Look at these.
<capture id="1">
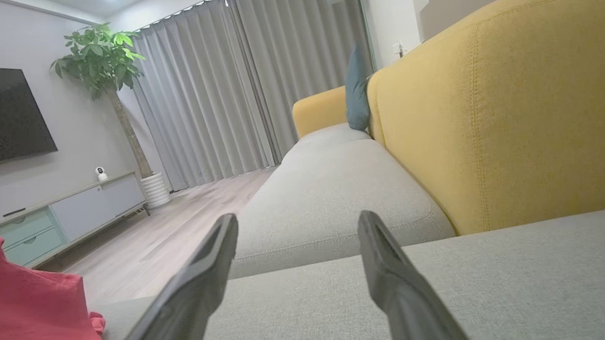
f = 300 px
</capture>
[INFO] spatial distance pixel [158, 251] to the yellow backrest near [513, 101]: 2.00 meters
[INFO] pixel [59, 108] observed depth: 2.81 meters
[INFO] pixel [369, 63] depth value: 3.58 meters
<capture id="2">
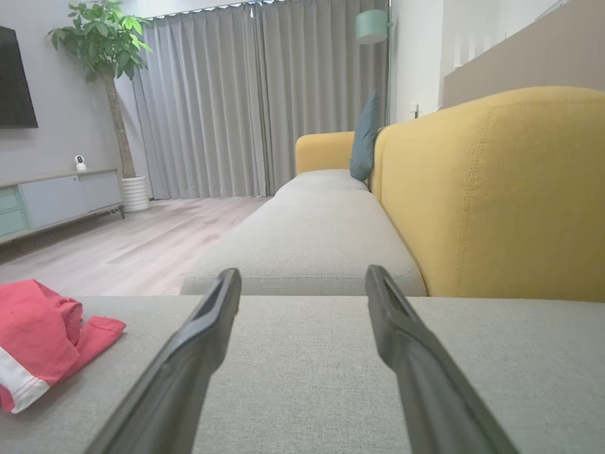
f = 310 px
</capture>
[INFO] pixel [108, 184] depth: 2.86 meters
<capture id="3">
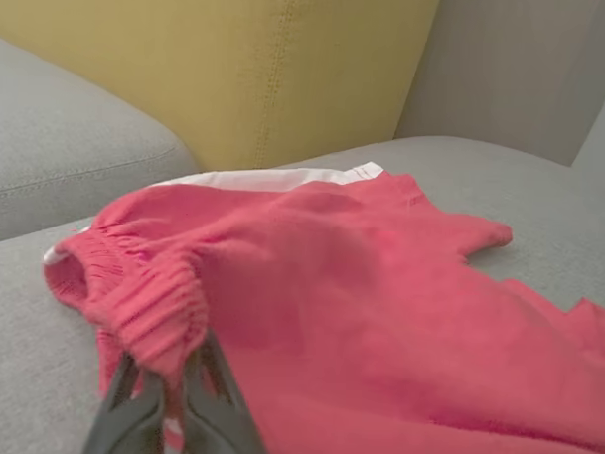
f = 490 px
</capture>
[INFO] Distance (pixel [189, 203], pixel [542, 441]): 0.18 meters
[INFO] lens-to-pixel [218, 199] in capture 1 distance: 2.92 meters
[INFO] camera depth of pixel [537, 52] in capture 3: 0.71 meters
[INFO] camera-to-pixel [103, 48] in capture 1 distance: 3.02 meters
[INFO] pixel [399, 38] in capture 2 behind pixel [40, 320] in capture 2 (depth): 2.54 meters
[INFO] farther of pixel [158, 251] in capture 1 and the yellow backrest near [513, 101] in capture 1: Pixel [158, 251] in capture 1
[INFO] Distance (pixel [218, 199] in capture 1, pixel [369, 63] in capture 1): 2.29 meters
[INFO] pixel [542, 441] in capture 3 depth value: 0.16 meters
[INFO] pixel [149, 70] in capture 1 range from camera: 3.88 meters
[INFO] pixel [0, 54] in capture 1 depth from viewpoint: 2.39 meters
